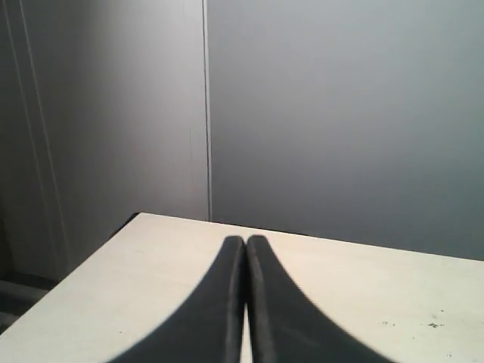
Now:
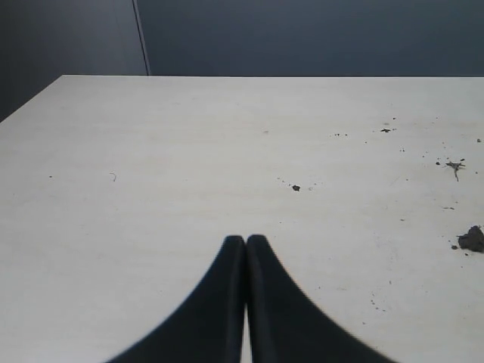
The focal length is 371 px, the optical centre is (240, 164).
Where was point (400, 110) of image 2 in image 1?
[448, 300]
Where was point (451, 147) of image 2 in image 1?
out of view
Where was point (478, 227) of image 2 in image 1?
out of view
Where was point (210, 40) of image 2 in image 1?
[268, 187]
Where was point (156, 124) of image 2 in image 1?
hidden
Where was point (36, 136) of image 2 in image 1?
[112, 282]
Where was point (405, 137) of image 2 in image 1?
[453, 337]
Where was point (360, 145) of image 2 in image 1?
[407, 341]
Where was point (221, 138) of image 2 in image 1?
hidden
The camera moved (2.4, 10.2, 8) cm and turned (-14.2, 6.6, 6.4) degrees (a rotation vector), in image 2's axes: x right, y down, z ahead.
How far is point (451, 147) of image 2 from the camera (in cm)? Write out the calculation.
In image 1: out of view, so can't triangulate
Depth by eye: about 46.0 cm
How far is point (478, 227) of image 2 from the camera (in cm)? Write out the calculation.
In image 1: out of view, so can't triangulate
Depth by eye: about 34.4 cm
